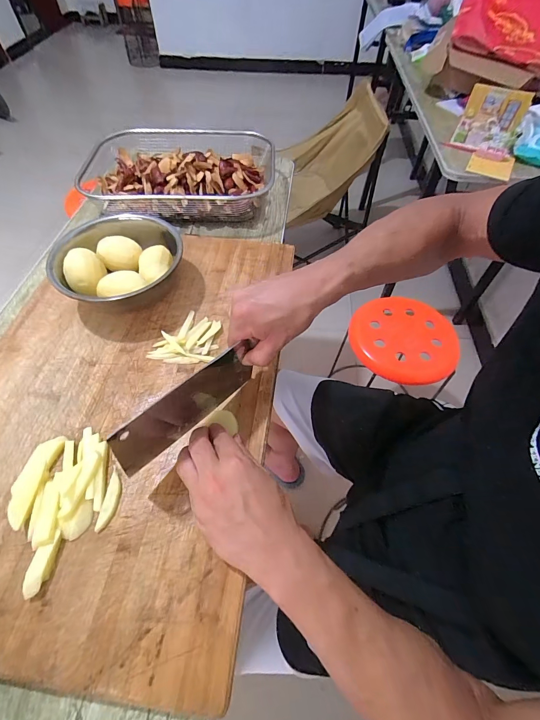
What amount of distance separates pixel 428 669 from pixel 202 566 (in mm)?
206

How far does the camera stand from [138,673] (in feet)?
0.920

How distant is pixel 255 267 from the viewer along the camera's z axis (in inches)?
22.04

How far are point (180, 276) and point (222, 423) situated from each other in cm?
26.6

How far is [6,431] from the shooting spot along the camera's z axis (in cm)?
39.6

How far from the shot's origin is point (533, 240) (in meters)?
0.339

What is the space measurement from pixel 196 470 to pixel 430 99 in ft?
4.302

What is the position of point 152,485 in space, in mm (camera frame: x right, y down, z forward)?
(-128, 136, 362)

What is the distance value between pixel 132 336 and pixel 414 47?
5.054 feet

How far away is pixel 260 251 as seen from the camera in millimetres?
577

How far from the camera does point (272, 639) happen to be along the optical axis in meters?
0.524

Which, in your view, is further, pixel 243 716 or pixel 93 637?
pixel 243 716

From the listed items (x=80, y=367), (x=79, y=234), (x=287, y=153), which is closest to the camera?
(x=80, y=367)

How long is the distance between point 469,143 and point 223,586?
108.4 cm

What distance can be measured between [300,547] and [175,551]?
127 mm

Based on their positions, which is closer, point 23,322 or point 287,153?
point 23,322

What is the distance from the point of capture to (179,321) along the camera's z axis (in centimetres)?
48.9

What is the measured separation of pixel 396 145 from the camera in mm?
2198

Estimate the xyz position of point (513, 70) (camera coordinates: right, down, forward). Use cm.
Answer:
(67.5, -80.2, 92.3)

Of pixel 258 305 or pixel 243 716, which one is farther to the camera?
pixel 243 716

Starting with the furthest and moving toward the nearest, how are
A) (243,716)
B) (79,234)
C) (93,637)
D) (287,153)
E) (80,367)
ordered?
(287,153) > (243,716) > (79,234) > (80,367) > (93,637)

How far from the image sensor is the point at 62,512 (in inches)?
12.90

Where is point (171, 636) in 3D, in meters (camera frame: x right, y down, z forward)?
(-0.087, 0.244, 0.293)
